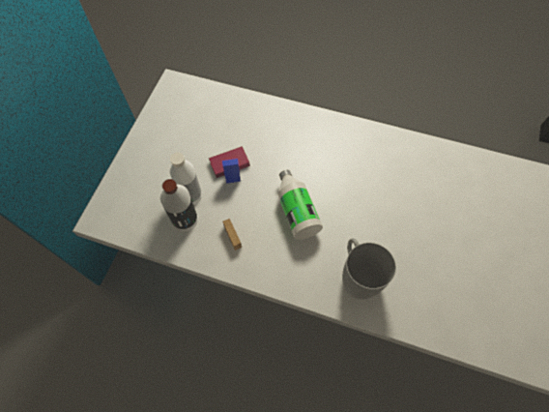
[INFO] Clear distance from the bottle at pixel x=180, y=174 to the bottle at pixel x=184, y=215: 0.3 inches
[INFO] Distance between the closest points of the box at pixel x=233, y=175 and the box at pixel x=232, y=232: 4.4 inches
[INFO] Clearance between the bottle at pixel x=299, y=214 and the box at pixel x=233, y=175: 3.7 inches
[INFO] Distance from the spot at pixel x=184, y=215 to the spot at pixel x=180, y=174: 3.5 inches
